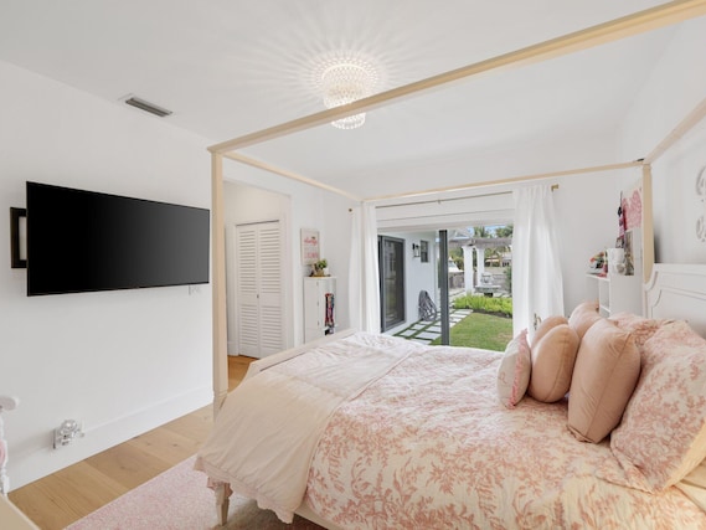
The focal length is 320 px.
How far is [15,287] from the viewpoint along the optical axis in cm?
205

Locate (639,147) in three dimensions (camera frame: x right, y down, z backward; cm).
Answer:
(207, -85, -224)

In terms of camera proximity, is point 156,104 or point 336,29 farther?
point 156,104

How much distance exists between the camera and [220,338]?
5.46ft

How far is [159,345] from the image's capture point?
2.75 metres

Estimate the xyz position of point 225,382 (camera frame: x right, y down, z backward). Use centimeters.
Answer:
(-66, 61, -170)

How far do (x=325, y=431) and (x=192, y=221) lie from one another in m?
2.26

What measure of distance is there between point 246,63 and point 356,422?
6.73 feet

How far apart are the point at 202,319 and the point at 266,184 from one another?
1613 millimetres

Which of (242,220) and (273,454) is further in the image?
(242,220)

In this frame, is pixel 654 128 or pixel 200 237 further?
pixel 200 237

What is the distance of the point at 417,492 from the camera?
109cm

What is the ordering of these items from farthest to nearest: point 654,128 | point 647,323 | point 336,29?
point 654,128
point 336,29
point 647,323

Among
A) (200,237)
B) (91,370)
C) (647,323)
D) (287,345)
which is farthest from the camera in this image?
(287,345)

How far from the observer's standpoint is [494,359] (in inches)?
80.1

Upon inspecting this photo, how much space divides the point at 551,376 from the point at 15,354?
9.68 feet

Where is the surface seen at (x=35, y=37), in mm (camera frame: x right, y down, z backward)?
(-1673, -1201, -1784)

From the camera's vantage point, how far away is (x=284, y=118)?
8.70ft

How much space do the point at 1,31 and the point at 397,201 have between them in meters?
3.24

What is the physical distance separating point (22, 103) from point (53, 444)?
7.07ft

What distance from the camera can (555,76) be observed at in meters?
2.04

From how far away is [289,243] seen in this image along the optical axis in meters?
4.15

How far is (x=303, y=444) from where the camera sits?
4.43 feet
